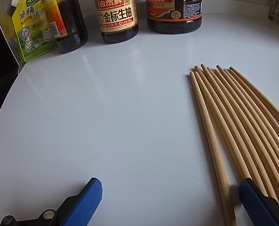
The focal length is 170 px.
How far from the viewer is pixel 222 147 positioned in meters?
0.12

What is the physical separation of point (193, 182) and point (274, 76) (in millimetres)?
180

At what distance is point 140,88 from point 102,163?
9.0 cm

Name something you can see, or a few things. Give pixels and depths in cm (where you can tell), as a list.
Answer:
- green pouch (29, 27)
- chopsticks (241, 135): 12.2 cm

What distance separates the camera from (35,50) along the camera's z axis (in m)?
0.32

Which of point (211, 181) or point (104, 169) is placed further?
point (104, 169)

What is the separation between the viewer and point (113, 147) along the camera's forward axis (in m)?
0.14

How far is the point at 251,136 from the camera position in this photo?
0.12m

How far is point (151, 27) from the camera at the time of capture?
278 mm

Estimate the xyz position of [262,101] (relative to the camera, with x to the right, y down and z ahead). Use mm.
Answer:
(126, -15, 143)

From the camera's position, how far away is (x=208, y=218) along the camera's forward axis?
3.55 inches

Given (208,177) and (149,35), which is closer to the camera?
(208,177)

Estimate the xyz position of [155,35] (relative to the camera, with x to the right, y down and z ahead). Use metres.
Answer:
(0.022, -0.135, 0.271)

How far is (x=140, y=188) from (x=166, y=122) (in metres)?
0.06

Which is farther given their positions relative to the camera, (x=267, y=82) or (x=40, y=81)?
(x=40, y=81)

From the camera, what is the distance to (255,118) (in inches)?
5.09

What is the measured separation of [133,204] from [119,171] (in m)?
0.03

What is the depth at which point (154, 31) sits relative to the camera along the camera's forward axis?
0.928ft
